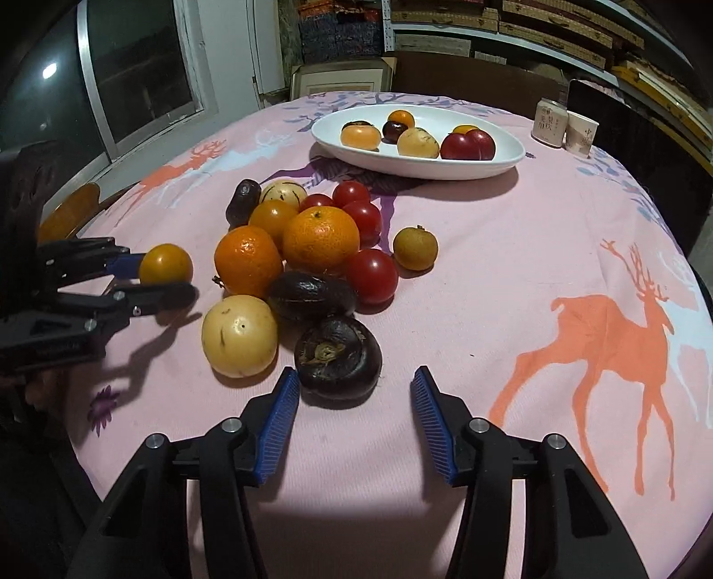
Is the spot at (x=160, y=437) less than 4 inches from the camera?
yes

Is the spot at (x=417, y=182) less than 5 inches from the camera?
no

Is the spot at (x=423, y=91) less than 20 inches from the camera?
no

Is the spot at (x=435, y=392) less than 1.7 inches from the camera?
no

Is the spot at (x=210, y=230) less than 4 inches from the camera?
no

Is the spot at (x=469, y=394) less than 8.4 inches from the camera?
yes

